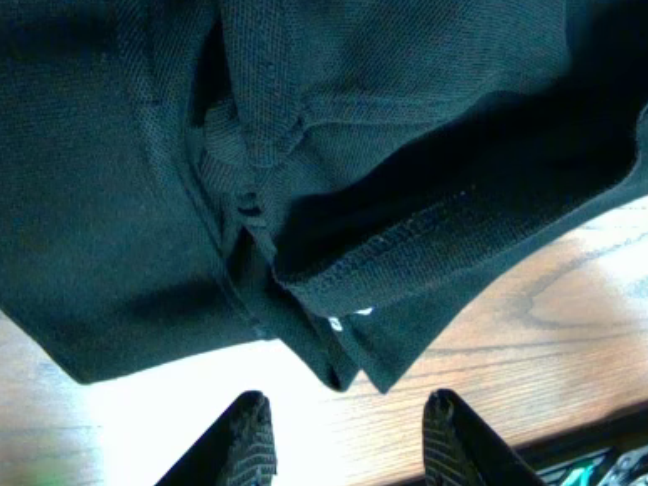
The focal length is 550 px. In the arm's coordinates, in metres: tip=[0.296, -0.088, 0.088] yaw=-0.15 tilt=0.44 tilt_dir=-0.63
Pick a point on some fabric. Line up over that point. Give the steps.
Fabric: pixel (250, 129)
Spot straight below the gripper: (240, 189)
Error right in the image ≈ 0.004 m
Error up in the image ≈ 0.020 m
Image right, in the arm's axes = (cos(yaw), sin(yaw)) = (cos(-0.15), sin(-0.15)) = (0.989, -0.149)
Image up, in the arm's axes = (-sin(yaw), cos(yaw)) = (0.149, 0.989)
Move = error right * image right + error up * image up = 0.004 * (0.989, -0.149) + 0.020 * (0.149, 0.989) = (0.007, 0.019) m
New position = tip + move = (0.296, -0.088) + (0.007, 0.019) = (0.303, -0.069) m
Distance to move = sqrt(0.007^2 + 0.019^2) = 0.02025 m
Lined up before the move (within 0.02 m)? 0.02025 >= 0.02, so no
